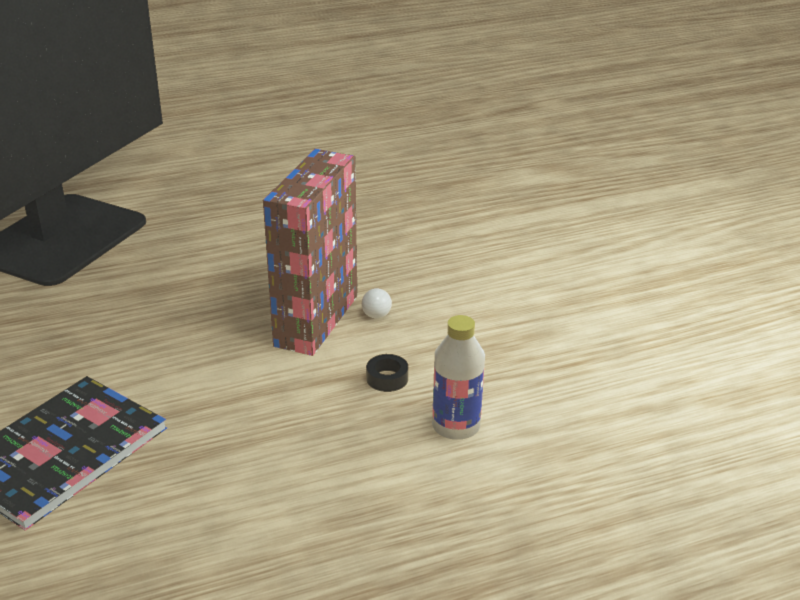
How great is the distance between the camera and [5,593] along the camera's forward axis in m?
1.030

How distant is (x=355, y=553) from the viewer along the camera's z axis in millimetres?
1077

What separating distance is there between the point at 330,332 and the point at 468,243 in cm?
30.1

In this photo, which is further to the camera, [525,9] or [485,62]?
[525,9]

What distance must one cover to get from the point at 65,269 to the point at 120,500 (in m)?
0.476

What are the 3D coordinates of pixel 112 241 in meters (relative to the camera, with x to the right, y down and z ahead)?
(-0.421, -0.086, 1.563)

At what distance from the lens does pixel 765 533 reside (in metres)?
1.105

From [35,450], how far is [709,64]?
5.223 feet

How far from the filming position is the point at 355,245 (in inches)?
55.73

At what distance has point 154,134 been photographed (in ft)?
6.205

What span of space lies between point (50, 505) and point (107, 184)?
0.742 m

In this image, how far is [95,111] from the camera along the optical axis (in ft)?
5.158

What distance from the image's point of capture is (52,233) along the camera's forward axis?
157.3 centimetres

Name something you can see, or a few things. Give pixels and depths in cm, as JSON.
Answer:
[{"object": "ball", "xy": [376, 303], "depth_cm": 139.7}, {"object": "box", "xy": [311, 250], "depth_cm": 127.3}]

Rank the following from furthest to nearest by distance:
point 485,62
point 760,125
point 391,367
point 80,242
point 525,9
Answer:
point 525,9 > point 485,62 > point 760,125 > point 80,242 > point 391,367

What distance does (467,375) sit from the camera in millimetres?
1172

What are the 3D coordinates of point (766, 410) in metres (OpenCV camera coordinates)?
(0.437, 0.132, 1.270)

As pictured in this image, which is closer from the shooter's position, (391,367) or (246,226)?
(391,367)
